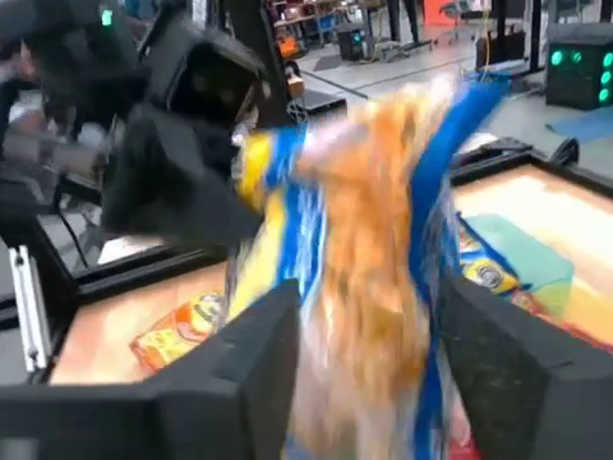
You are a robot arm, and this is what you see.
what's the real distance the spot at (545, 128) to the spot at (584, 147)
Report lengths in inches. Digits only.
17.2
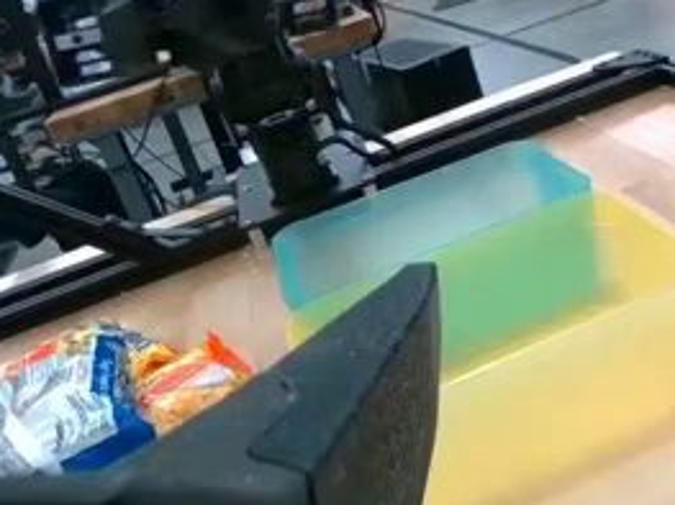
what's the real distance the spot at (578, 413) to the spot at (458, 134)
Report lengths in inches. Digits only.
20.2
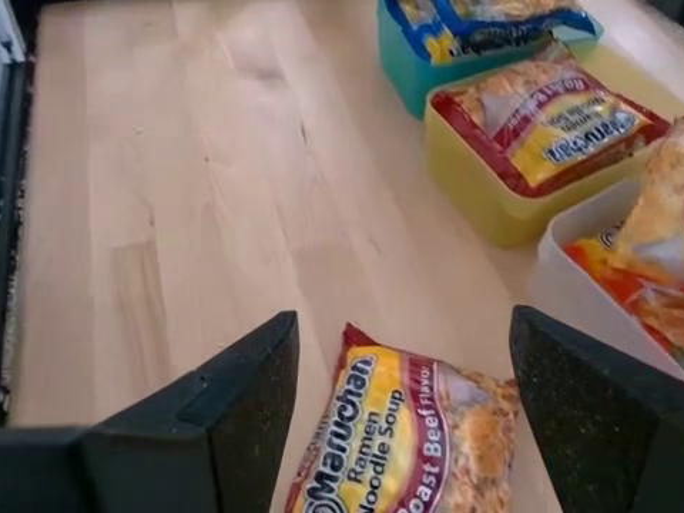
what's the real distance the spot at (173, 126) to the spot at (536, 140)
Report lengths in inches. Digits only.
12.3
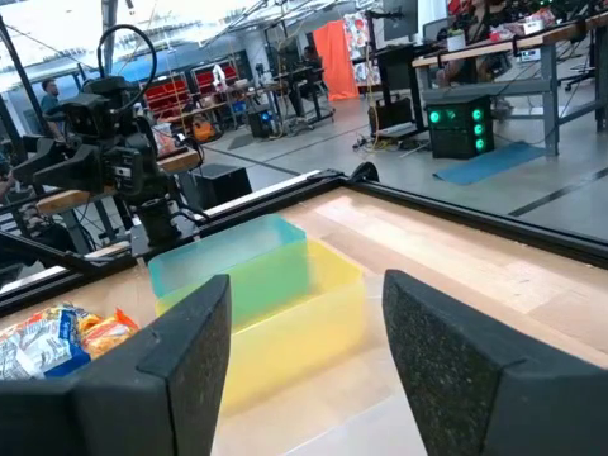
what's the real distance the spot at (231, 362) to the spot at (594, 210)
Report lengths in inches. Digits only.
101.2
